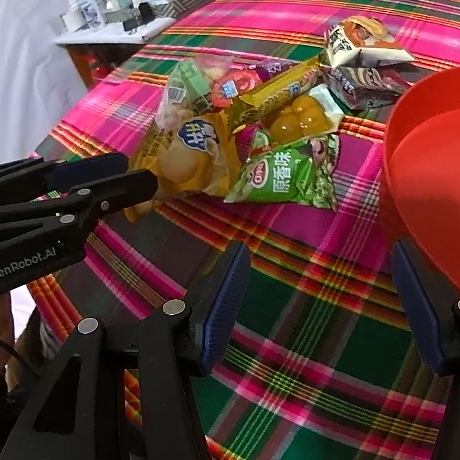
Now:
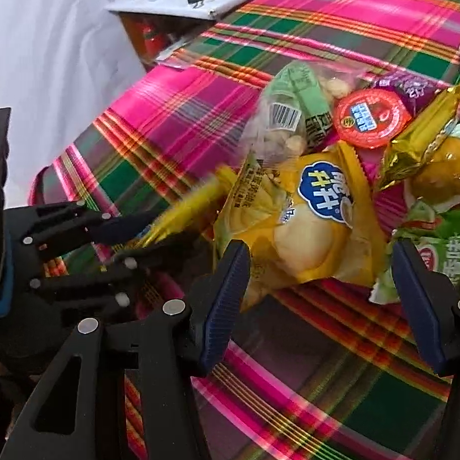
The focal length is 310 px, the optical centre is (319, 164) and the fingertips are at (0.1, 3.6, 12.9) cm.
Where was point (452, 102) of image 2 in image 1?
[301, 70]
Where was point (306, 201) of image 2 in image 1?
[181, 139]
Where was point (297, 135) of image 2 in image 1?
[184, 106]
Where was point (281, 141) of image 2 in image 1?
[174, 113]
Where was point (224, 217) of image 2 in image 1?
[135, 163]
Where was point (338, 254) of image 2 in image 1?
[203, 174]
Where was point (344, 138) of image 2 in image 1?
[217, 105]
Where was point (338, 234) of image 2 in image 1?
[202, 159]
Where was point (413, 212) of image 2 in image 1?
[255, 141]
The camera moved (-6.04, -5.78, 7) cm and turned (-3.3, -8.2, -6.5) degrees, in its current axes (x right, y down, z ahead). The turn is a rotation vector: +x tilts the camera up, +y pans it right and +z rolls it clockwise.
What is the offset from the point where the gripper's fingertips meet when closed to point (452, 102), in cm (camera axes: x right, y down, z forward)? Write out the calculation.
In image 1: (301, 70)
Lens distortion: too large to triangulate
Depth by eye: about 20.2 cm
Right of the camera: about 9.4 cm
Down from the camera: about -4.4 cm
From the fingertips = (right, down, depth) - fingertips = (9.4, -4.4, 20.2) - (0.1, 3.6, 12.9) = (9.3, -8.0, 7.3) cm
Is that point where the fingertips would close? no
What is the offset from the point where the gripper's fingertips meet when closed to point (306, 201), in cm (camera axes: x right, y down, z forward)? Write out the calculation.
In image 1: (181, 139)
Lens distortion: large, but it has little effect on this depth
With the camera's turn undone = (181, 139) rotated by (3.3, 8.2, 6.5) degrees = (235, 110)
Shift in y = 110 - 201 = -91 px
Pixels from centre = 110 - 164 = -54 px
Depth = (focal length * move down - pixels from centre * move ahead) / shift = (310 * (-5.78) - (-54) * 7) / (-91) = (-1791.8 - (-378)) / (-91) = -1413.8 / (-91) = 15.5 cm
Right of the camera = (x - centre x) * depth / focal length = (306 - 319) * 15.5 / 310 = -0.7 cm
Down from the camera = (y - centre y) * depth / focal length = (201 - 164) * 15.5 / 310 = 1.9 cm
From the fingertips = (right, down, depth) - fingertips = (-0.7, 1.9, 15.5) - (0.1, 3.6, 12.9) = (-0.8, -1.7, 2.6) cm
Is that point where the fingertips would close? no
